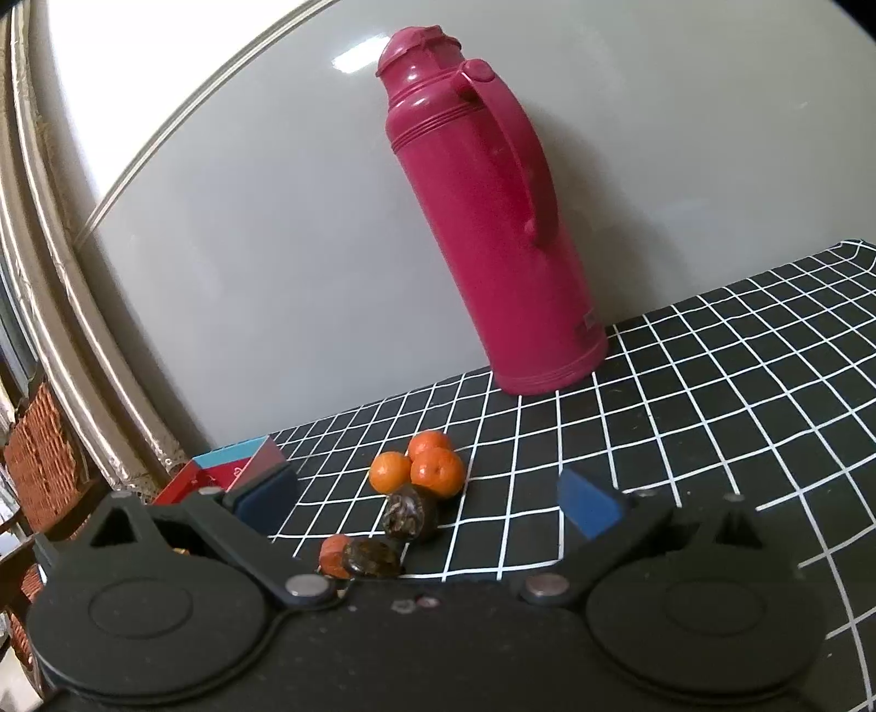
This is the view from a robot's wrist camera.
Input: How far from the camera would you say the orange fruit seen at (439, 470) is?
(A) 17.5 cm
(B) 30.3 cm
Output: (B) 30.3 cm
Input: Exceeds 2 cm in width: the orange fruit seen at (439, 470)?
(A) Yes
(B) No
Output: (A) Yes
